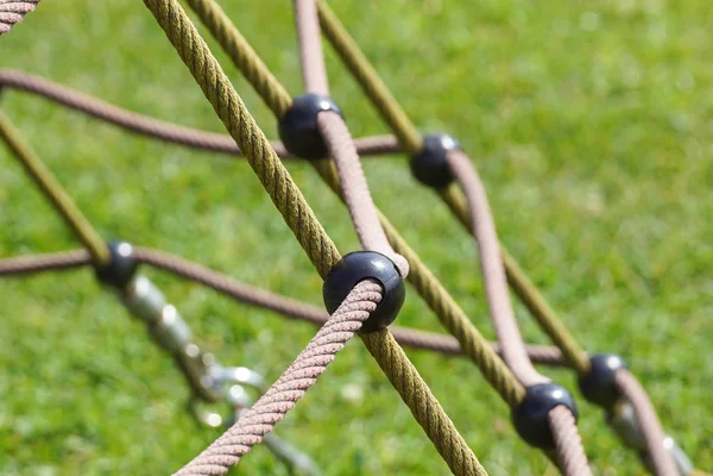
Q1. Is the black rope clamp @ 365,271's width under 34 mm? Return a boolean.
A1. false

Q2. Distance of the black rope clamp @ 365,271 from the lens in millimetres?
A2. about 831 mm

